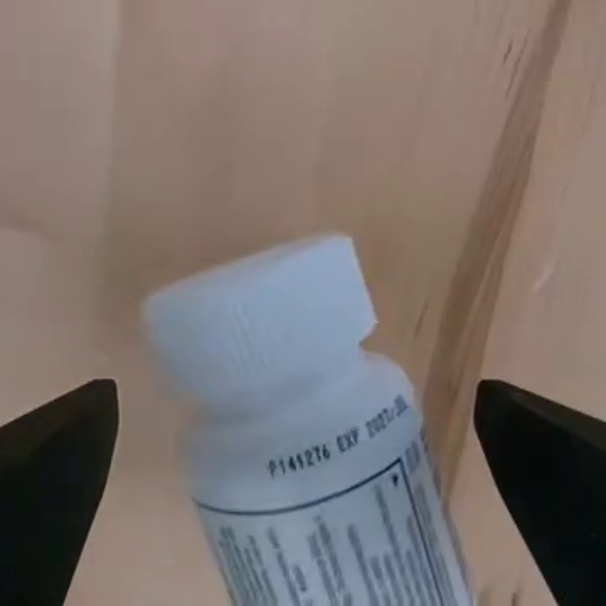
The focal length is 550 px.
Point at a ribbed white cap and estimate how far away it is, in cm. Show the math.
Location: (265, 317)
Opposite edges: (162, 359), (362, 279)
Size in pixels = √((362 − 162)² + (359 − 279)²) = 215 px
Physical size ≈ 3.9 cm
Depth = focal length × physical size / size in pixels = 550 × 3.9 / 215 = 10.0 cm
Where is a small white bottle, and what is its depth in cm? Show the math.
Location: (329, 531)
Opposite edges: (190, 477), (419, 412)
Size in pixels = √((419 − 190)² + (477 − 412)²) = 238 px
Physical size ≈ 4.3 cm
Depth = focal length × physical size / size in pixels = 550 × 4.3 / 238 = 9.9 cm
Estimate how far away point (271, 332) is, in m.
0.092
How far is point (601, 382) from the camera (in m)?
0.140
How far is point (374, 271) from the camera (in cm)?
13.1
